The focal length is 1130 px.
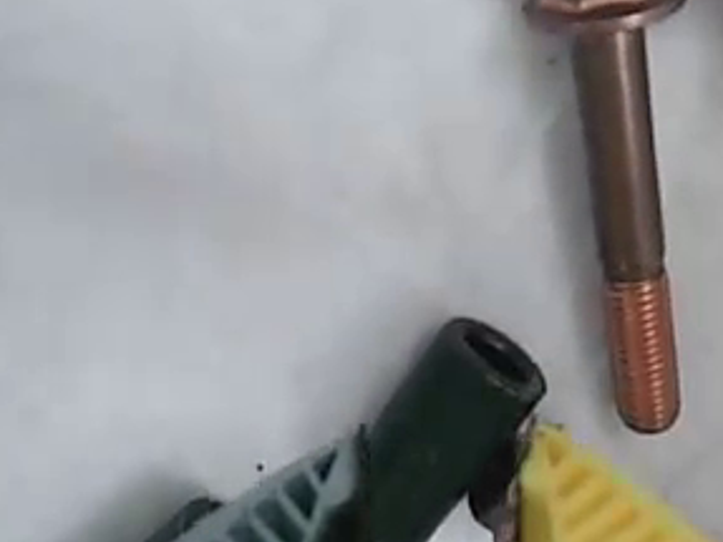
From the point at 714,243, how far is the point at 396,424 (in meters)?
0.054

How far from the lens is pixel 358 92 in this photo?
6.25 inches

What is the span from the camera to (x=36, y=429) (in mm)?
185

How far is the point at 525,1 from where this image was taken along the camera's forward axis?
151mm

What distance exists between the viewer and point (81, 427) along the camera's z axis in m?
0.184

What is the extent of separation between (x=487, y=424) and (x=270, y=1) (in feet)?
0.218

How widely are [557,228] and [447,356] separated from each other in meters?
0.025

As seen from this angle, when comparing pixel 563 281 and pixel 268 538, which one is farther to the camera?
pixel 563 281

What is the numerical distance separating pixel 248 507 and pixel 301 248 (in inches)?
2.25

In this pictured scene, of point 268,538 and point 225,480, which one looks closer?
point 268,538

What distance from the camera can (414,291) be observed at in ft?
0.555

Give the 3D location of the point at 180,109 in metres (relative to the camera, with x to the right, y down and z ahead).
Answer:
(-0.025, -0.023, 0.163)

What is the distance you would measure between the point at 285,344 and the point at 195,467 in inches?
1.08

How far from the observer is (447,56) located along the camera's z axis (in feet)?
0.509

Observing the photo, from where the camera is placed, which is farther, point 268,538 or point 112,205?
point 112,205

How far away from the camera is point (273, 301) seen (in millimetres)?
173

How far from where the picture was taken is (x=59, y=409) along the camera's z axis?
18.4 cm

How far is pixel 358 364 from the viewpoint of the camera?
17.5 cm

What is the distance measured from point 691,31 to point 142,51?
0.075 m

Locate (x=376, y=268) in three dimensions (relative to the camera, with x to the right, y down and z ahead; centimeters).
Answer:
(0.2, 0.0, 16.8)

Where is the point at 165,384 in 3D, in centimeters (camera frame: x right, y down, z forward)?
(-3.1, 1.8, 18.0)
